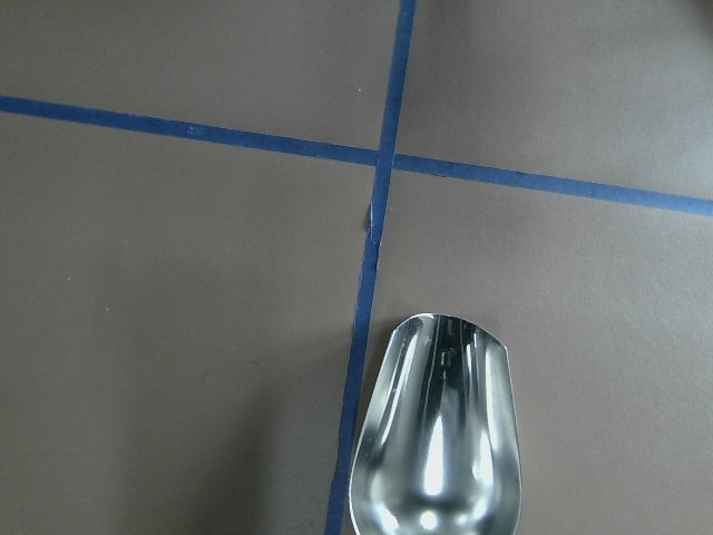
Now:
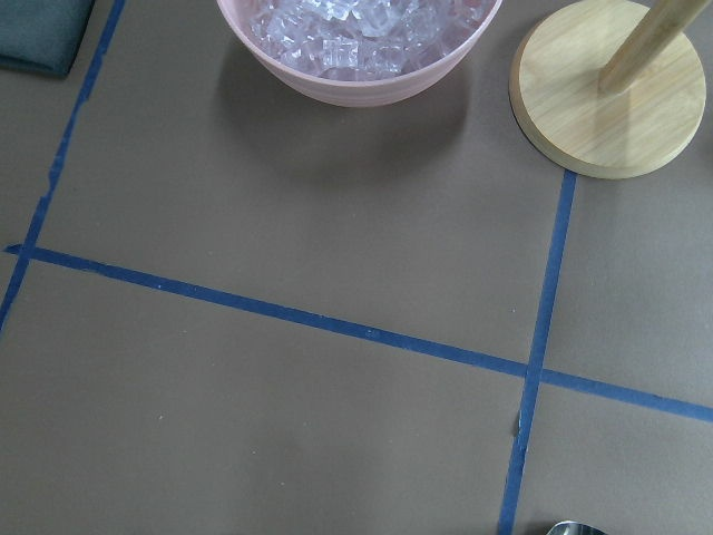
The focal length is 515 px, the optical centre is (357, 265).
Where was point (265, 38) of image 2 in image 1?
out of view
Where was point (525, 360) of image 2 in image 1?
[375, 146]
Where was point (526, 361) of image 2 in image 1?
[376, 147]
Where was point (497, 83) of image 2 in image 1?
out of view
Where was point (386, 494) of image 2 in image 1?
[227, 307]
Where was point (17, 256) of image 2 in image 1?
out of view
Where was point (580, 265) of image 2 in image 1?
[434, 32]
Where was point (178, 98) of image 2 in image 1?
out of view
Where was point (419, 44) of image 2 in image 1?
out of view
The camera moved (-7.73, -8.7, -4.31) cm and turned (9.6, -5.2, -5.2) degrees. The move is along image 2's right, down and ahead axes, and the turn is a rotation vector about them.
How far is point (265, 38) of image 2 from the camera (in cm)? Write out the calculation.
Same point in image 1: out of view, so can't triangulate
Estimated depth ≈ 37.0 cm
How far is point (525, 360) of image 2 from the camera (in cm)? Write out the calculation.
Same point in image 1: (375, 146)
Lens distortion: small
Corrected for the turn = (375, 146) rotated by (-9.6, 5.2, 5.2) degrees = (428, 238)
Parallax in y = 238 − 360 = -122 px
Pixels from centre = 238 − 265 = -27 px
Depth = (focal length × move down − pixels from centre × move ahead) / parallax = (515 × (-8.7) − (-27) × (-4.31)) / (-122) = (-4480.5 − 116.37) / (-122) = -4596.87 / (-122) = 37.7 cm
